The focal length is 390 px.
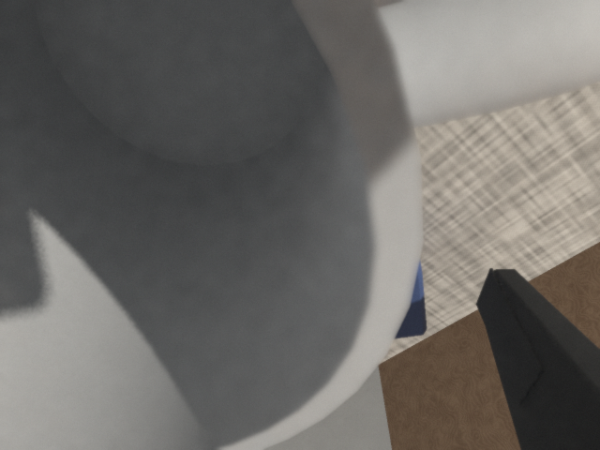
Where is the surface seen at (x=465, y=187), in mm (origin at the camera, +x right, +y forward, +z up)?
(50, 117, 12)

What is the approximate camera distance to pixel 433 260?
136 mm

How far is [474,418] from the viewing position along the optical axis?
17.40 inches

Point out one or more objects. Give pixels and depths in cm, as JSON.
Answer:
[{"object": "mug", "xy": [230, 200], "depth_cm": 9.2}]

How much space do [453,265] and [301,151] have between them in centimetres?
8.1

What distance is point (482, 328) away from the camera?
1.626 feet

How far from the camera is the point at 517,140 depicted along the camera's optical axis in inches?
4.23

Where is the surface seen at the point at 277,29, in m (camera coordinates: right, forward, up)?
(-0.005, 0.087, 0.044)

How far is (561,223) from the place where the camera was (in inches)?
4.92

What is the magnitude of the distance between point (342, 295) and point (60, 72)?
0.095m

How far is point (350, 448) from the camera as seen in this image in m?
1.915

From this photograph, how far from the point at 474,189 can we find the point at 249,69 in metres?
0.075

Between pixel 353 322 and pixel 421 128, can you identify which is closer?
pixel 353 322

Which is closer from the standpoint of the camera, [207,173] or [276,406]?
[276,406]

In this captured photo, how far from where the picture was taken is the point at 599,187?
116 millimetres

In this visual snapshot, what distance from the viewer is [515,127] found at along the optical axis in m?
0.105

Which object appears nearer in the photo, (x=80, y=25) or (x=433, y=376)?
(x=80, y=25)

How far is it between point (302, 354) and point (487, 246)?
0.109 m
